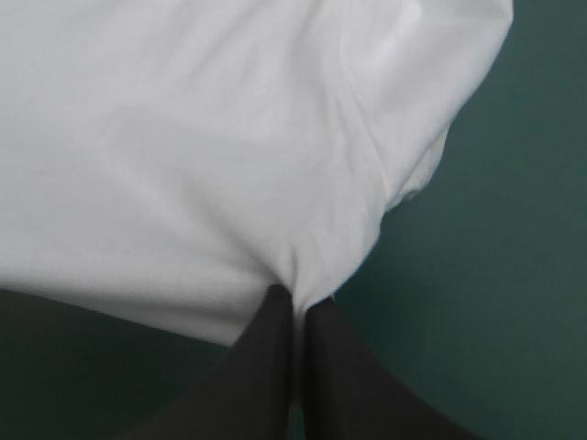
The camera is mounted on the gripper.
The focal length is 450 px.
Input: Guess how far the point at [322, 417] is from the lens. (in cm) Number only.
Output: 6.4
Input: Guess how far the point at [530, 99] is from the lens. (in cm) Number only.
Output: 22.0
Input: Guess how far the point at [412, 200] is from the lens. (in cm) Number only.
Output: 22.2
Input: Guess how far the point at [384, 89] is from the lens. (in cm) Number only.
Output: 18.5
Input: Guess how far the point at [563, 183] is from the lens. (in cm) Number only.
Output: 21.5
